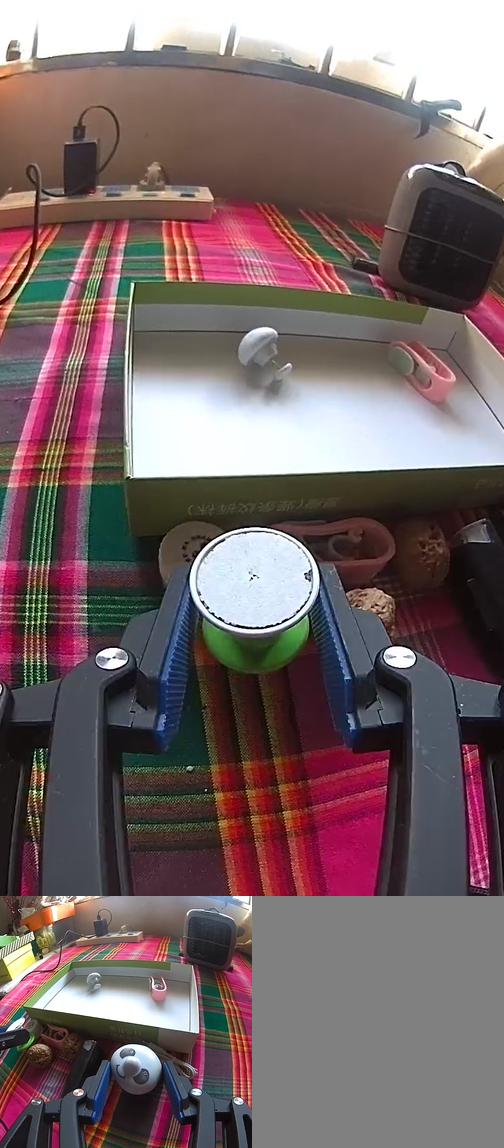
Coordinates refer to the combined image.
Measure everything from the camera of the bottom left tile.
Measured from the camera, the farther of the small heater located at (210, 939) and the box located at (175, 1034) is the small heater.
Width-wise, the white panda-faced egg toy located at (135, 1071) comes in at 4.0 centimetres.
